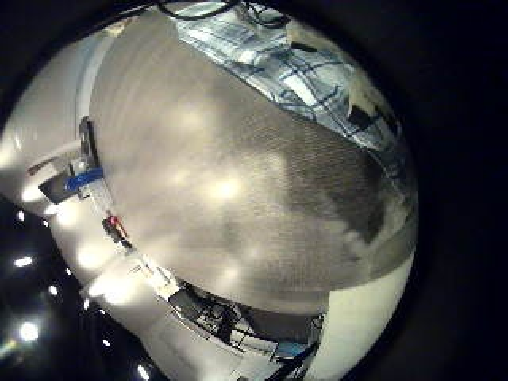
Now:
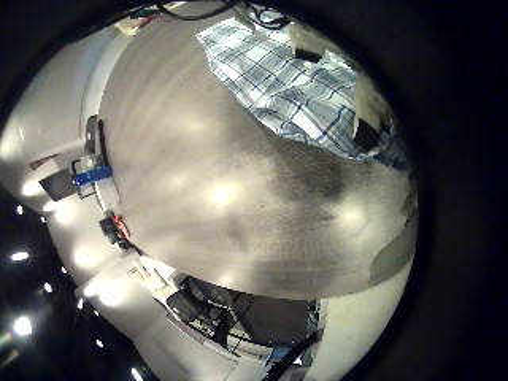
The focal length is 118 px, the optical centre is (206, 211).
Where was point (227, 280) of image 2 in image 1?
[224, 289]
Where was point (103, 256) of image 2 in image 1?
[107, 255]
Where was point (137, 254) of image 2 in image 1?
[139, 253]
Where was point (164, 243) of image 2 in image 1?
[158, 247]
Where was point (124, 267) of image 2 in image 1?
[128, 265]
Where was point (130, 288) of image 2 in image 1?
[135, 286]
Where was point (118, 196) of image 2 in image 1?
[110, 197]
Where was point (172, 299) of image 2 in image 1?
[174, 297]
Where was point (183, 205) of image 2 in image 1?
[169, 209]
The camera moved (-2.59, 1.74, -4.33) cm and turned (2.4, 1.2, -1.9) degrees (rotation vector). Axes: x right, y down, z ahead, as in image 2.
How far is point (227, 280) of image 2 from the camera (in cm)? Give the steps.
Same point in image 1: (224, 289)
Lens distortion: too large to triangulate
Depth: about 30.2 cm
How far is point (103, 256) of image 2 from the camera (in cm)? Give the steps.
Same point in image 1: (107, 255)
Lens distortion: too large to triangulate
Depth: about 325.1 cm
